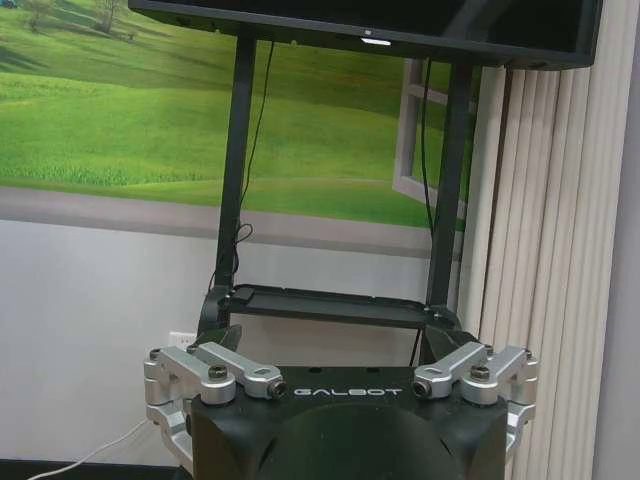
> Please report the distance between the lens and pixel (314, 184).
approx. 1059 mm
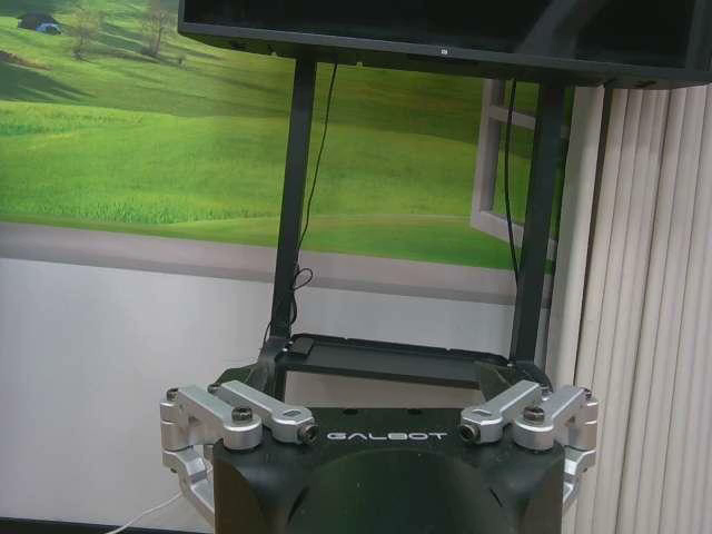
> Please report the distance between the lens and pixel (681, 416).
approx. 922 mm
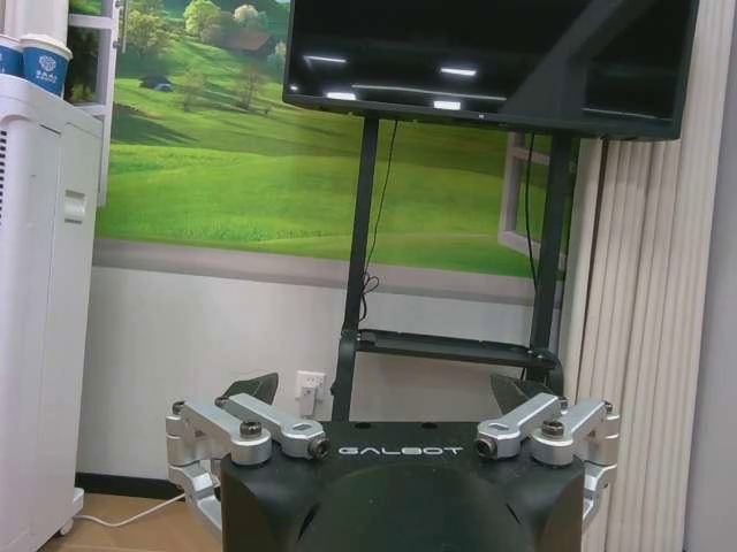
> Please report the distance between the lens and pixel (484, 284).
approx. 1363 mm
